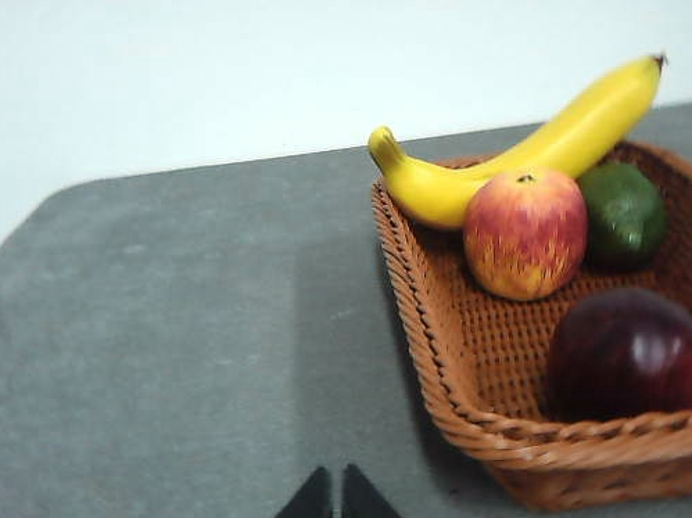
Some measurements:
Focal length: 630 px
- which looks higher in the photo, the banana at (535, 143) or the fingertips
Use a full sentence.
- The banana at (535, 143) is higher in the photo.
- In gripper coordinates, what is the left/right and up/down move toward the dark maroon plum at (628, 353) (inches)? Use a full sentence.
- The sideways and vertical offset from the gripper's axis to the dark maroon plum at (628, 353) is 4.4in to the right and 0.9in down.
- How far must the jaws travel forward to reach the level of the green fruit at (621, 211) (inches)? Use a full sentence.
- The remaining forward travel before the fingers are even with the green fruit at (621, 211) is 10.3in.
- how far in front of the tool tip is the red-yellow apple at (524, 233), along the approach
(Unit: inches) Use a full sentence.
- The axial distance from the jaws to the red-yellow apple at (524, 233) is 9.2in.
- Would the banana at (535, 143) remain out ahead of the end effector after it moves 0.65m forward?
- nope
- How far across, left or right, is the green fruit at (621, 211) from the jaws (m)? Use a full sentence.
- The lateral offset of the green fruit at (621, 211) from the gripper fingertips is 0.162m to the right.
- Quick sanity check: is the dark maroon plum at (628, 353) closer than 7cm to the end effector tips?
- nope
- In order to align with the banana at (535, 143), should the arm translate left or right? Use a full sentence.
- The banana at (535, 143) is positioned to the gripper's right.
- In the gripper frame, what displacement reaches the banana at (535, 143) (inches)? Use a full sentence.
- In the gripper's frame, the offset from the fingertips to the banana at (535, 143) is 5.0in to the right, 1.7in up and 12.5in forward.
